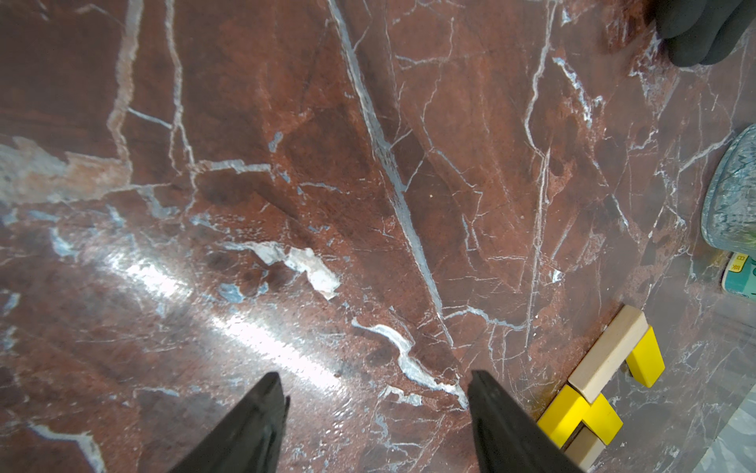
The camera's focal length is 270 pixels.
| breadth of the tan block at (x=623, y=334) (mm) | 30 |
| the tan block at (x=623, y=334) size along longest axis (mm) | 90 |
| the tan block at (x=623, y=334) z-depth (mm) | 242 |
